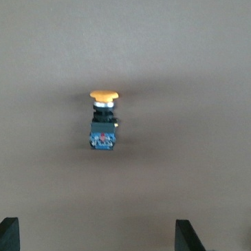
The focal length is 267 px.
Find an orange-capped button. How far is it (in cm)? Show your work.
Location: (103, 118)
Edge pixels: (103, 149), (104, 91)
Size in pixels = sqrt((104 - 103)^2 + (149 - 91)^2) = 58 px
Physical size: about 8.2 cm
Depth = focal length * physical size / size in pixels = 267 * 8.2 / 58 = 37.7 cm
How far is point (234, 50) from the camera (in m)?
0.373
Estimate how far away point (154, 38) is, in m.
0.369
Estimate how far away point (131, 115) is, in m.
0.395
